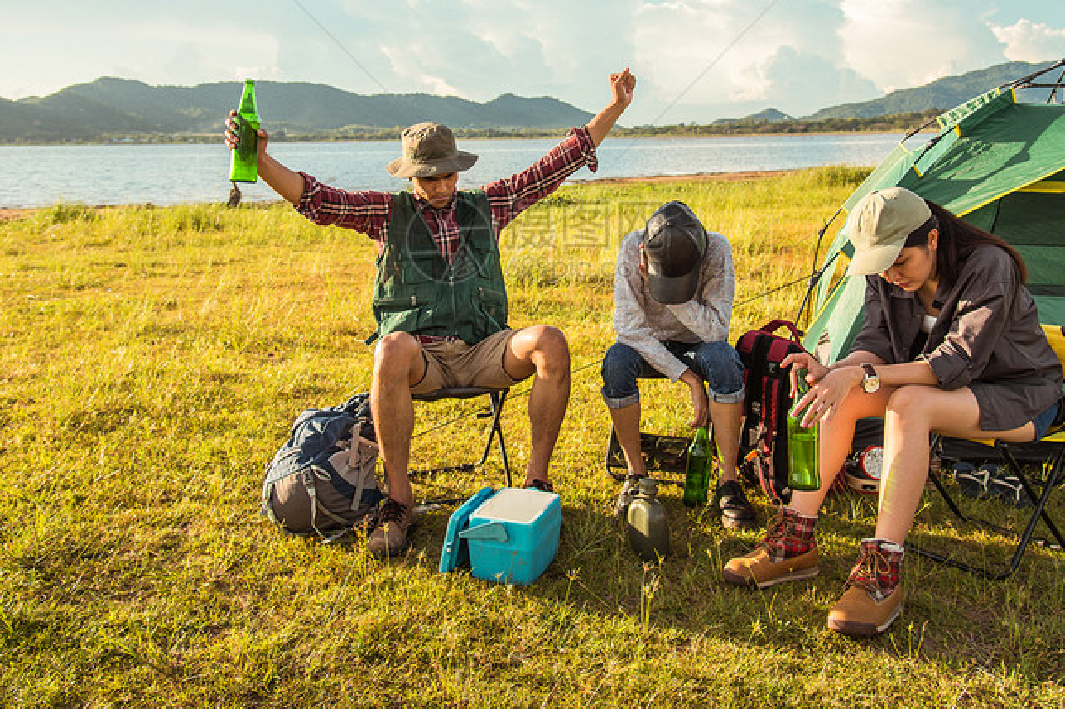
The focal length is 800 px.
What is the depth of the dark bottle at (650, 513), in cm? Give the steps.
Endpoints: (639, 477), (655, 559)
Real size ≈ 32.2 cm
Size in pixels = √((655 - 639)² + (559 - 477)²) = 84 px
Depth = focal length · real size / size in pixels = 800 · 32.2 / 84 = 306.7 cm
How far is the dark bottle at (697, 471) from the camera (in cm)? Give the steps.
Endpoints: (701, 426), (695, 507)
Real size ≈ 35.2 cm
Size in pixels = √((701 - 695)² + (507 - 426)²) = 81 px
Depth = focal length · real size / size in pixels = 800 · 35.2 / 81 = 347.7 cm
